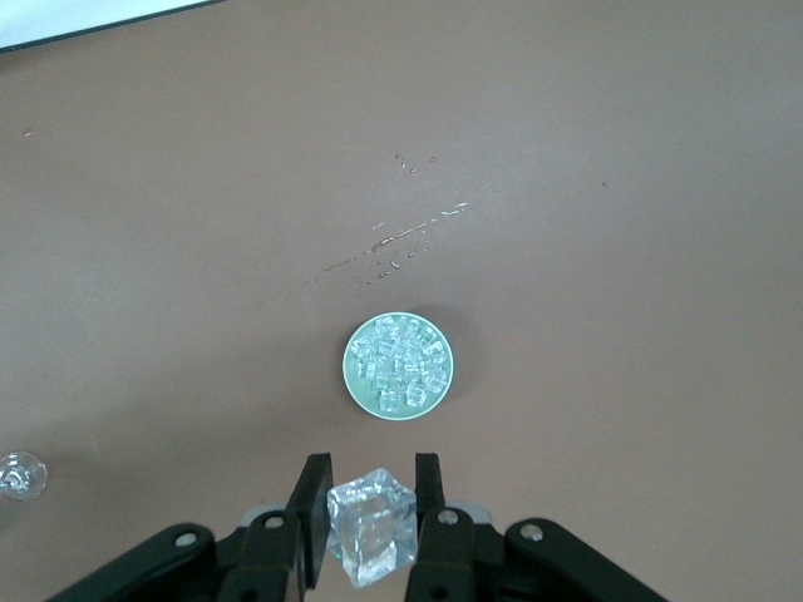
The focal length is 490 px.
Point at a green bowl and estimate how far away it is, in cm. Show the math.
Location: (360, 389)
Edges: (359, 327), (436, 404)
Span in pixels = sqrt((436 - 359)^2 + (404 - 327)^2) = 109 px
Real span: about 13.5 cm
Depth = focal length * real span / span in pixels = 490 * 13.5 / 109 = 60.7 cm
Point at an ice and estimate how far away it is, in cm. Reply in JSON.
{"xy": [372, 508], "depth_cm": 14.9}
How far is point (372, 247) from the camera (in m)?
0.63
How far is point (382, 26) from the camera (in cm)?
60.0
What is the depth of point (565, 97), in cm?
60.9
